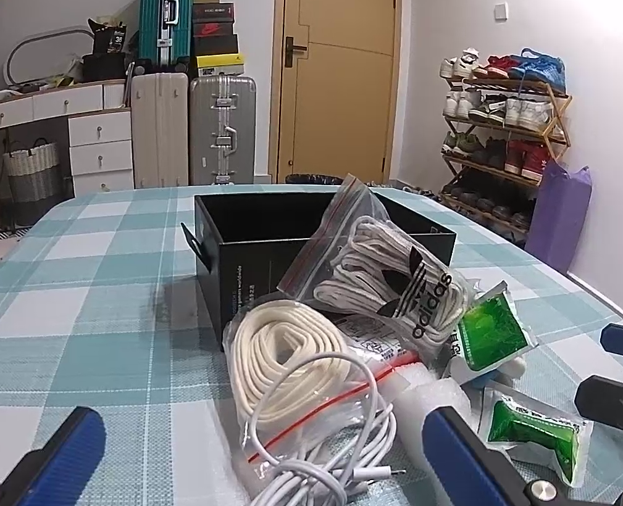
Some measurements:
**The spot at pixel (545, 239) or the spot at pixel (191, 182), farther from camera?**
spot at pixel (191, 182)

**Give me the depth of the spot at pixel (394, 450). Measure in cm. A rough figure will do.**
17

**I'd like the distance from the camera to the spot at pixel (450, 237). Measure in cm. A rough figure will do.**
27

